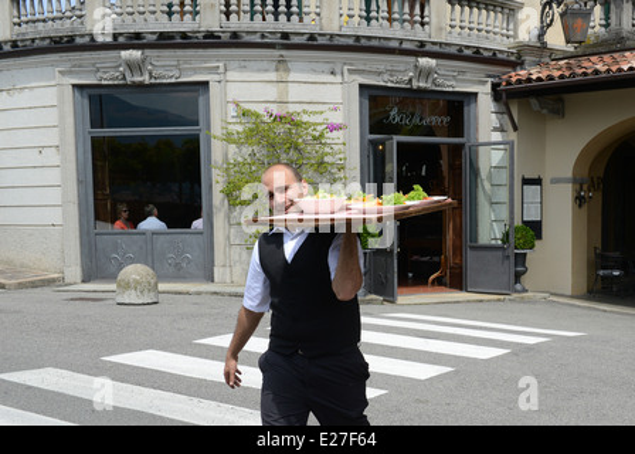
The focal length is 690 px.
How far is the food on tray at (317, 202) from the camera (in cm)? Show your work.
Opposite edges: (295, 203), (346, 203)
Actual span ~ 23.5 cm
Apparent span = 346 - 295 = 51 px
Distance = focal length * actual span / apparent span = 690 * 23.5 / 51 = 317.9 cm
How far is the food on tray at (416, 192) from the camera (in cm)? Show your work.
Opposite edges: (404, 195), (428, 195)
Actual span ~ 13.0 cm
Apparent span = 428 - 404 = 24 px
Distance = focal length * actual span / apparent span = 690 * 13.0 / 24 = 373.8 cm
